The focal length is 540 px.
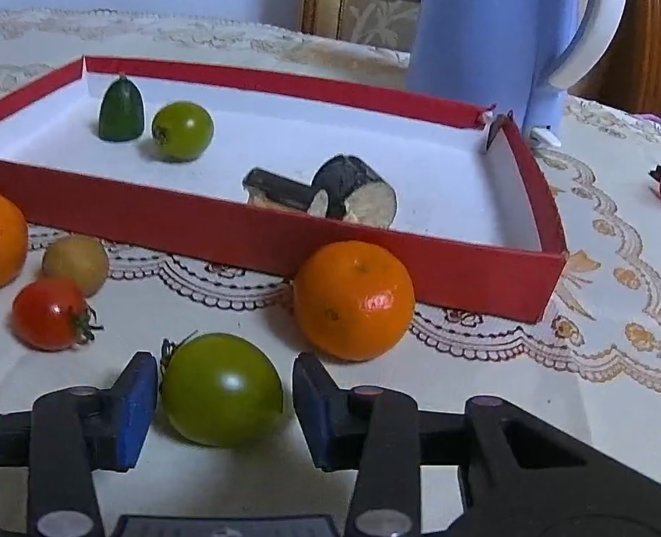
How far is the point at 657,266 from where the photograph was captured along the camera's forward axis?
0.29 m

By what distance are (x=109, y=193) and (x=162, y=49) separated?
36.9 centimetres

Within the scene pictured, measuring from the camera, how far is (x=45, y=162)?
281 mm

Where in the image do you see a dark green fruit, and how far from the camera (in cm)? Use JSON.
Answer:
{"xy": [121, 110], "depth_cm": 30.5}

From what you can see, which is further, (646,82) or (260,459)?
(646,82)

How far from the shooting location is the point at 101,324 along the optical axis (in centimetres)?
18.9

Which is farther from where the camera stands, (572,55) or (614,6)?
(572,55)

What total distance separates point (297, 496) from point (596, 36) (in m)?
0.36

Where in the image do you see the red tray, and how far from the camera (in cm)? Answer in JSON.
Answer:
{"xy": [231, 230], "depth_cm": 21.8}

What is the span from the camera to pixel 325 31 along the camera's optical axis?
89.1 cm

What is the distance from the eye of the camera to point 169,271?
0.732ft

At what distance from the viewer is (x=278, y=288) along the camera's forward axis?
0.743ft

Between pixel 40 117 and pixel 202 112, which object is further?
pixel 40 117

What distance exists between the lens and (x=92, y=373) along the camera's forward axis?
168 millimetres

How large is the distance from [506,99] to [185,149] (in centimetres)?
25.8

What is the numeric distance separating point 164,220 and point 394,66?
1.444ft

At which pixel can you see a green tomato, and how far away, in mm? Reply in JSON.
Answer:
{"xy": [182, 130], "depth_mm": 285}

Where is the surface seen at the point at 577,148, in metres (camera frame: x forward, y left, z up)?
(0.454, -0.231, 0.104)

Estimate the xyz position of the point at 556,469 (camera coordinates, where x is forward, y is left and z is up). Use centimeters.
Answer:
(6.9, -3.3, -2.8)

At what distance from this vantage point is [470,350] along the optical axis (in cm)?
21.1
